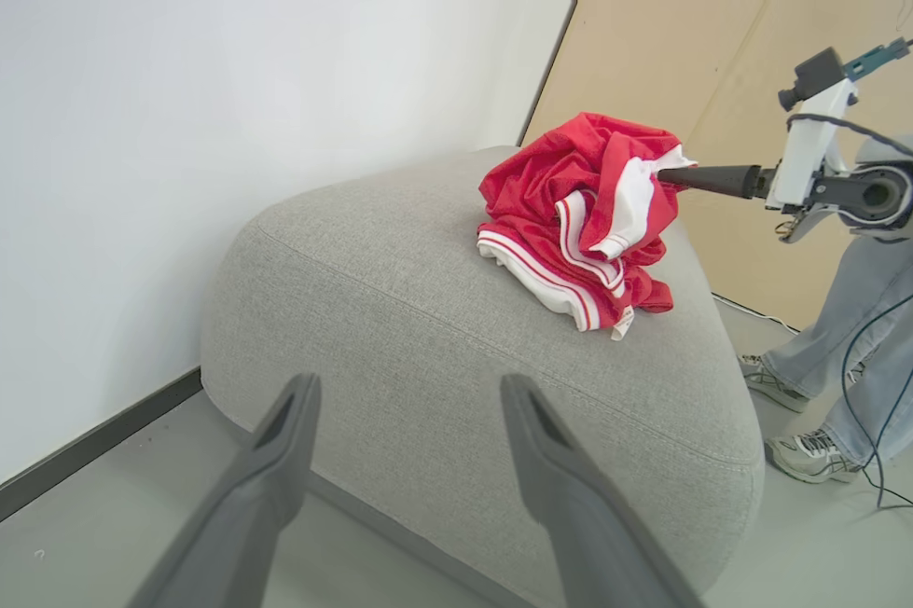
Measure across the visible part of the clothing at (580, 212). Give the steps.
Real size ~ 17.5 cm
Edge pixels: (565, 312), (595, 115)
Size in the image = sqrt((595 - 565)**2 + (312 - 115)**2) = 199 px
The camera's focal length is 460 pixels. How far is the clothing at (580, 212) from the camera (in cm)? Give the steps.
Depth = focal length * real size / size in the image = 460 * 17.5 / 199 = 40.5 cm
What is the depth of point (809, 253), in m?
1.443
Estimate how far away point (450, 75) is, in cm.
91.1
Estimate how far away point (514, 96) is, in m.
1.401
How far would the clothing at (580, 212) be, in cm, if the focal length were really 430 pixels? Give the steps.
Depth = focal length * real size / size in the image = 430 * 17.5 / 199 = 37.8 cm
